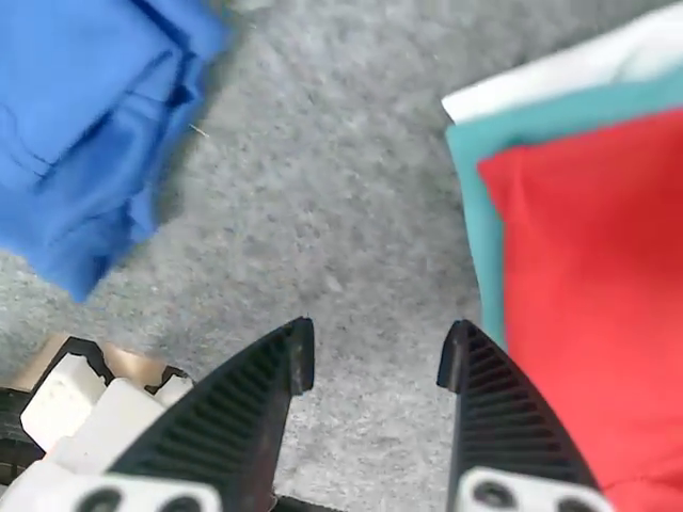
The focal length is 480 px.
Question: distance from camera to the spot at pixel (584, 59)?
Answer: 143 millimeters.

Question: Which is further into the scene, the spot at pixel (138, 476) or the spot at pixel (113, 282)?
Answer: I think the spot at pixel (113, 282).

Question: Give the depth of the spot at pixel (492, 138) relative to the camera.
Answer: Roughly 151 millimeters from the viewpoint.

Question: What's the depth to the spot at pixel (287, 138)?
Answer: 176 millimeters from the camera.

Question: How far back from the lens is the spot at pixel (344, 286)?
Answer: About 206 millimeters from the camera.

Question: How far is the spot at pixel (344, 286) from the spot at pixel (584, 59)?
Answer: Around 118 millimeters, point to point.

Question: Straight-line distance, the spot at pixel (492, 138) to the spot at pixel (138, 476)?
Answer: Somewhere around 130 millimeters.

